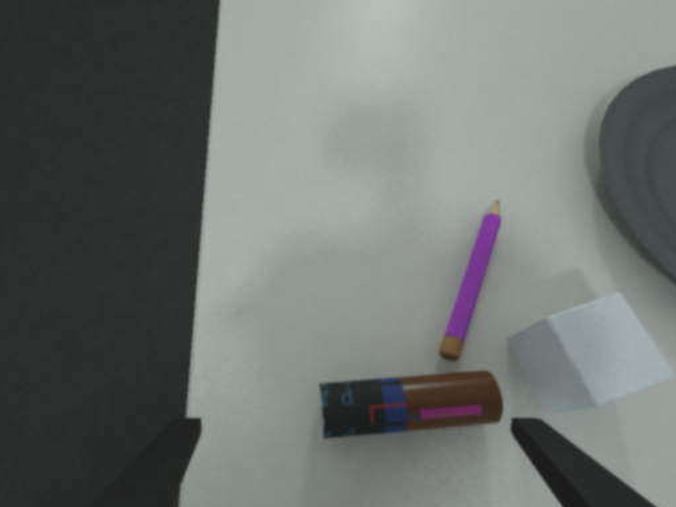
the battery at column 410, row 403 observed depth: 15.4 centimeters
point-to-point distance the cube at column 588, row 355–the battery at column 410, row 403: 6.8 centimeters
depth reading for the pencil at column 471, row 286: 19.1 centimeters
the cube at column 588, row 355 range from camera: 15.4 centimeters
